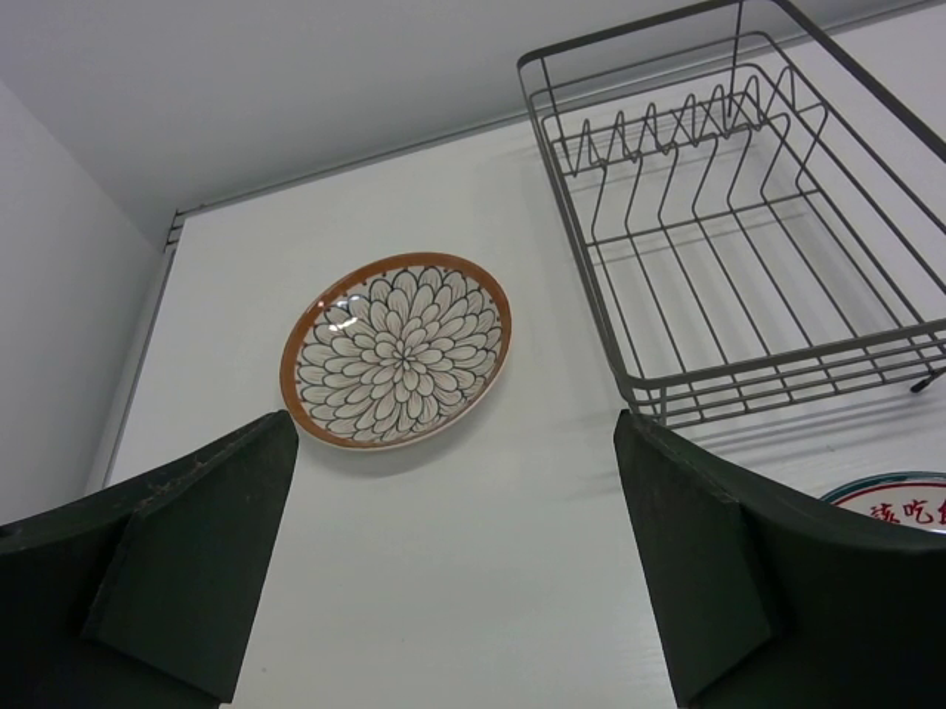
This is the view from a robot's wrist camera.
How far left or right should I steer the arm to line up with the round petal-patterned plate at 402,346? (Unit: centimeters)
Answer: Left: 6 cm
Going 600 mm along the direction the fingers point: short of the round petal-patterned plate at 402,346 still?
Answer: No
